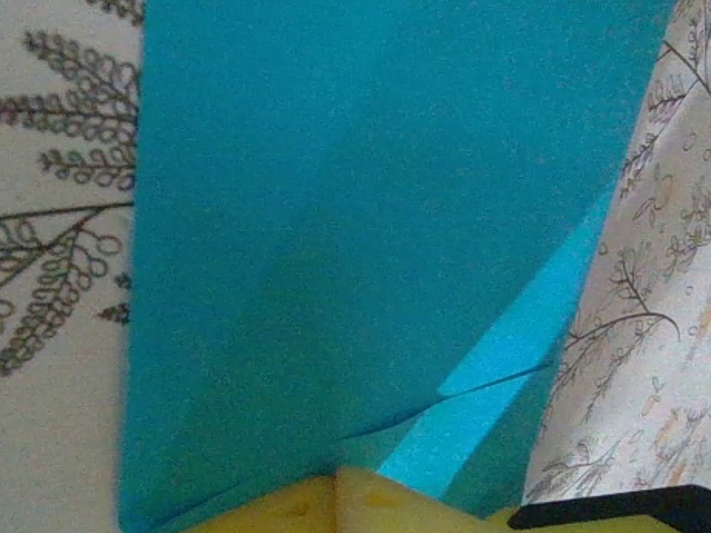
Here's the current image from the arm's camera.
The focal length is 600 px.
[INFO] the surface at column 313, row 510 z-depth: 0.077 m.
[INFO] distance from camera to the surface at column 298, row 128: 0.065 m.
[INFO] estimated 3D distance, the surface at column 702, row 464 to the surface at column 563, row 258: 0.268 m.
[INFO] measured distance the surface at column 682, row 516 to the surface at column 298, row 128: 0.098 m.
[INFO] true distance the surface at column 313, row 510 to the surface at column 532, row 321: 0.063 m.
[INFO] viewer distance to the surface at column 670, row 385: 0.216 m.
